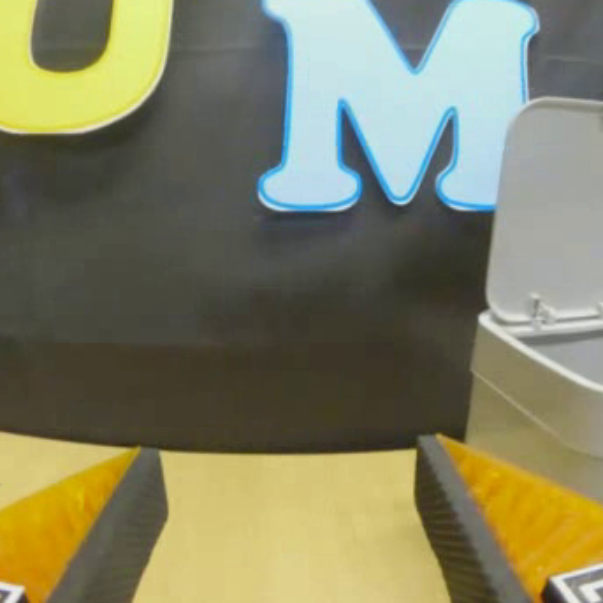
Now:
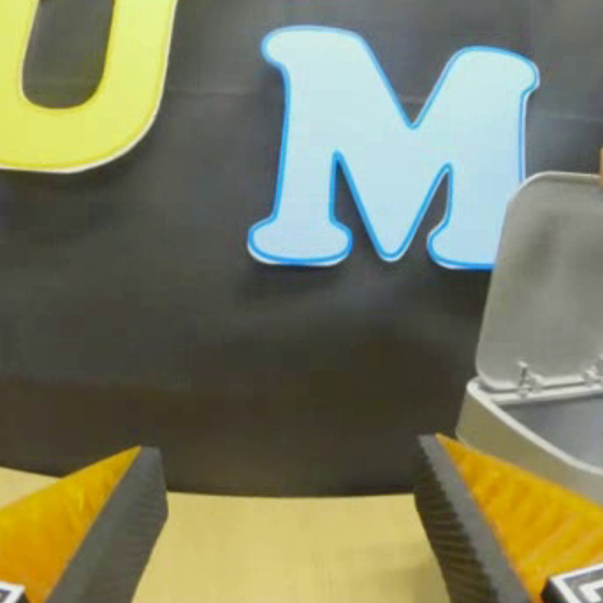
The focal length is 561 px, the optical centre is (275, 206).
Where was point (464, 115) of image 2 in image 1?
[466, 59]
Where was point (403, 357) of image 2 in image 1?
[417, 300]
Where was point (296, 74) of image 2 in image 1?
[297, 27]
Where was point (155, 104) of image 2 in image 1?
[161, 62]
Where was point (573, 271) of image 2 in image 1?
[581, 206]
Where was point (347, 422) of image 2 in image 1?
[367, 373]
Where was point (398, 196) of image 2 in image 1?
[404, 139]
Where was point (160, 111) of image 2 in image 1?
[167, 69]
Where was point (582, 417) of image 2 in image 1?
[600, 350]
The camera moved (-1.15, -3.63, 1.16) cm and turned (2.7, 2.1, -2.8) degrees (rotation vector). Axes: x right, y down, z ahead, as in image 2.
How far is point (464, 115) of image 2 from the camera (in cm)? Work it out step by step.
Same point in image 1: (466, 59)
Lens distortion: too large to triangulate
Depth by eye ≈ 72.1 cm
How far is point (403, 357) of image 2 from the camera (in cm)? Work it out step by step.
Same point in image 1: (417, 300)
Lens distortion: too large to triangulate
Depth by eye ≈ 72.0 cm
